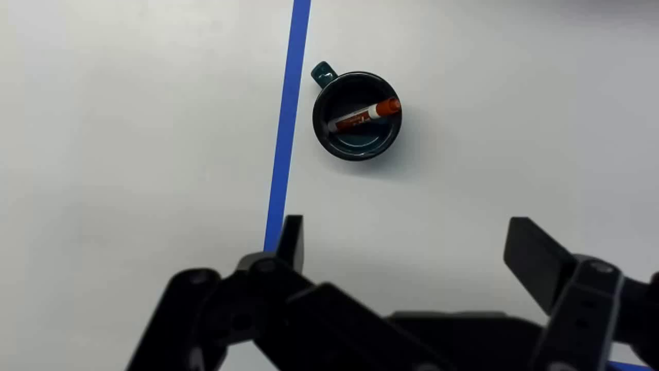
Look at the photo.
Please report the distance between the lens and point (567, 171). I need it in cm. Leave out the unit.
51.9

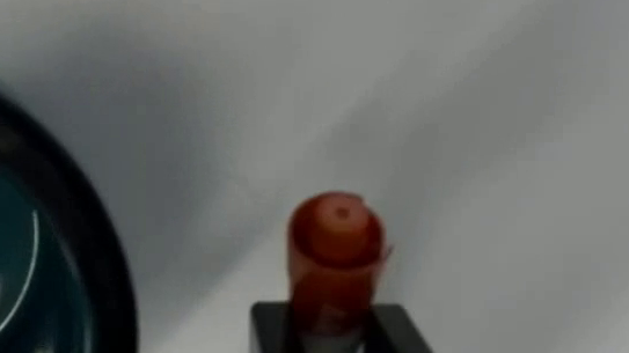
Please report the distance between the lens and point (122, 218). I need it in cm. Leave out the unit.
23.2

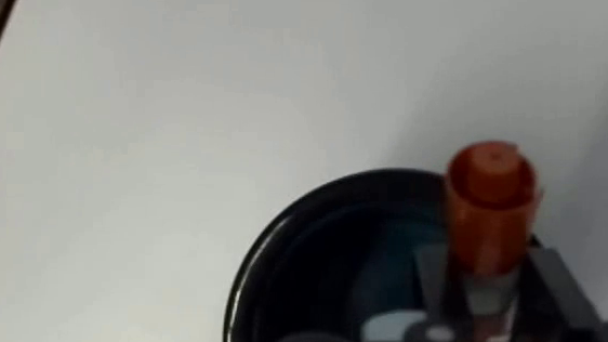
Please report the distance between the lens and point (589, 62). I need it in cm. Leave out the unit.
31.9

